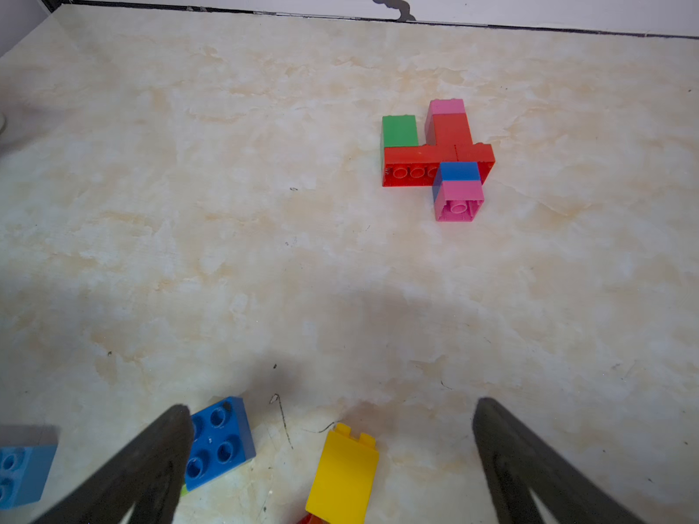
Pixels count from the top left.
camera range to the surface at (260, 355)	229 mm
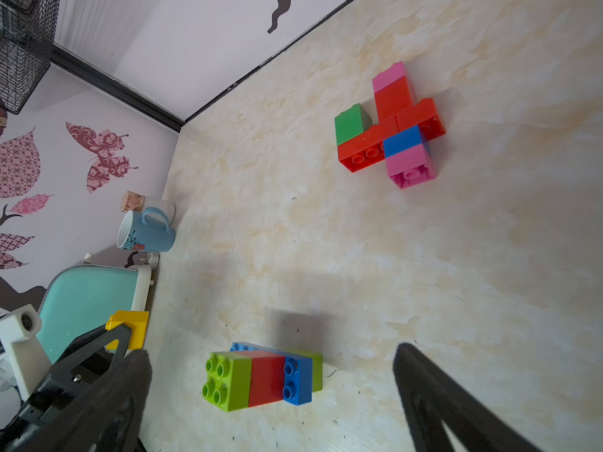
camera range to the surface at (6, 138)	500 mm
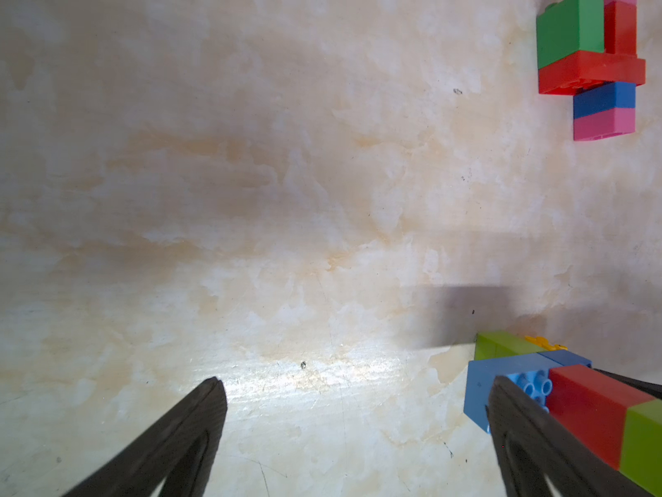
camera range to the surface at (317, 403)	181 mm
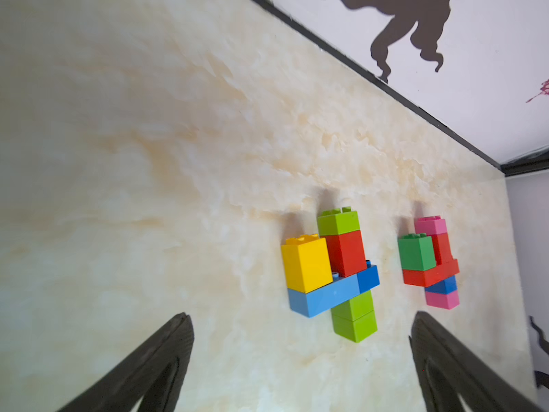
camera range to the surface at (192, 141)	199 mm
